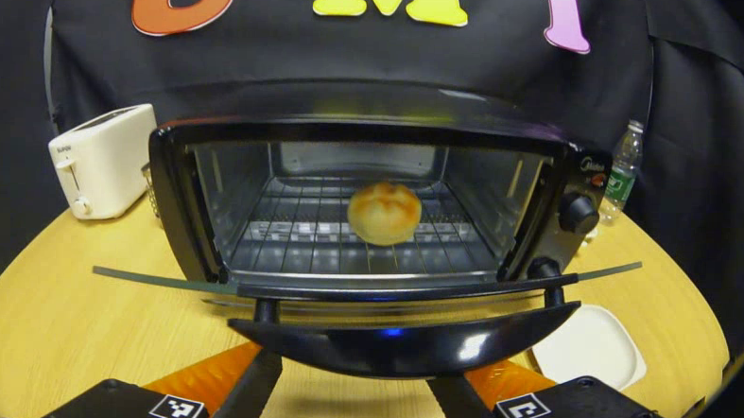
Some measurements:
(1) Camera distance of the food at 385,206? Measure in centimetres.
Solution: 25.7 cm
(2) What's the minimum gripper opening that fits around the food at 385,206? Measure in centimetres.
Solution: 6.4 cm
